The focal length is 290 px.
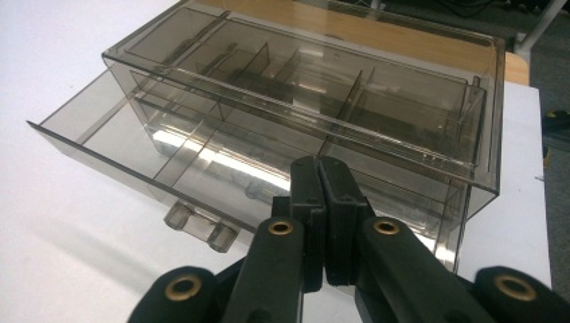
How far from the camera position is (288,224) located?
7.2 cm

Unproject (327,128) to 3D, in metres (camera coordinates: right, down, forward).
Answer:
(0.023, -0.017, 0.156)

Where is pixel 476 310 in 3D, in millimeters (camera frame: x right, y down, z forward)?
(31, 24, 46)

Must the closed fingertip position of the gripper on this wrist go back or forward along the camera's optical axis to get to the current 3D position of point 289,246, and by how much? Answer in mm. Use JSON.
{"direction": "back", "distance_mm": 48}

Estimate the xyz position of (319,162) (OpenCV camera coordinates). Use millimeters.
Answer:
(13, 0, 111)

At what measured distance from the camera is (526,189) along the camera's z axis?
0.25 metres

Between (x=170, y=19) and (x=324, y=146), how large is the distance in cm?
14.9

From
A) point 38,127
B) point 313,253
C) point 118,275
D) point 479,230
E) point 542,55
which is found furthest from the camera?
point 542,55

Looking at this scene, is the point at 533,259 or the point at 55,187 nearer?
the point at 533,259

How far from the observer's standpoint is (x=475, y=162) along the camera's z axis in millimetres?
138

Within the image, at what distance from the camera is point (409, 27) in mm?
202

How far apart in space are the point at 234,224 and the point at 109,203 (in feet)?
0.54

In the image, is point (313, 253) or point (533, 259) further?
point (533, 259)

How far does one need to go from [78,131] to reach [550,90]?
1.77 meters

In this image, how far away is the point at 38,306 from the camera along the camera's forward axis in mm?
195

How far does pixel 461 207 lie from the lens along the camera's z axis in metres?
0.13

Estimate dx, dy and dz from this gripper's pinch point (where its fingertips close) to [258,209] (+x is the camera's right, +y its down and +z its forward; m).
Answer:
(-0.029, 0.032, 0.121)

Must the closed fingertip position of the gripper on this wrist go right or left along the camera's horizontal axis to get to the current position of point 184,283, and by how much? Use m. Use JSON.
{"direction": "left", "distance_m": 0.028}

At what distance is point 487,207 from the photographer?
0.24 m

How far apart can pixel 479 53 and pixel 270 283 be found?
21.5cm

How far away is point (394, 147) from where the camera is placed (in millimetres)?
147

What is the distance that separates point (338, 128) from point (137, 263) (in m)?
0.17

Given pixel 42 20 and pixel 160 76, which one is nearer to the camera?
pixel 160 76

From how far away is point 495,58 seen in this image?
0.19 m

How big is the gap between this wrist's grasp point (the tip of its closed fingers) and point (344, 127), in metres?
0.06

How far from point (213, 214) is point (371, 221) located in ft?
0.28

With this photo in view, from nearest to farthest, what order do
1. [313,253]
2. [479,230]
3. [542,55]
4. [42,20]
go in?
1. [313,253]
2. [479,230]
3. [42,20]
4. [542,55]
